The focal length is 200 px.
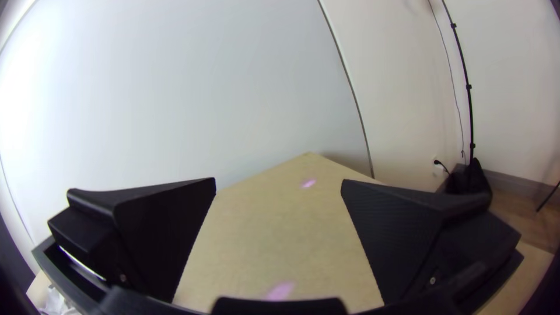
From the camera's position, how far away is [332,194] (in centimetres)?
34.0

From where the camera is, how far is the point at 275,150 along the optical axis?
2.011 feet

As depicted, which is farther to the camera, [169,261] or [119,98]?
[119,98]

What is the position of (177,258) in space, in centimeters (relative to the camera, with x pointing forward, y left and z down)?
(6.2, 4.1, 5.1)

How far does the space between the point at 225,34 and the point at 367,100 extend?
55.3cm

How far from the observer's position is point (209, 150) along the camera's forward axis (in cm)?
55.1

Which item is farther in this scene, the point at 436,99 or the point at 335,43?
the point at 436,99

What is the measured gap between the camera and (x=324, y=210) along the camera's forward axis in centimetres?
30.6

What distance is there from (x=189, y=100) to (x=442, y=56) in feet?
4.62

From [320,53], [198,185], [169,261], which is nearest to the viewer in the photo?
[169,261]

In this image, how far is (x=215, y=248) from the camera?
29.0cm

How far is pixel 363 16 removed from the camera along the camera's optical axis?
66.4cm

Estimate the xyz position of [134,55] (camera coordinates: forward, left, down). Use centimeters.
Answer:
(44.6, 42.6, -22.9)

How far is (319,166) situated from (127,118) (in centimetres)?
55.4

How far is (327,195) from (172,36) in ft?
1.89

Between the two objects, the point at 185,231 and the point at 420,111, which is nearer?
the point at 185,231

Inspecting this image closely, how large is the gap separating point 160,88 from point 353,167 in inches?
27.90

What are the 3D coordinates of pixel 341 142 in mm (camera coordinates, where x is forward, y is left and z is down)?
(686, -221, 32)

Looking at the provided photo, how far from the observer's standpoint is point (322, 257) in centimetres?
21.2

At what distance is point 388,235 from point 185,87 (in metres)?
0.57

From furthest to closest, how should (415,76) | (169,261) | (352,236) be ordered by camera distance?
(415,76), (352,236), (169,261)

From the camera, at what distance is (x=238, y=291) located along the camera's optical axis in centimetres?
18.9

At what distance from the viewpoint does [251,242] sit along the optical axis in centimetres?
28.2
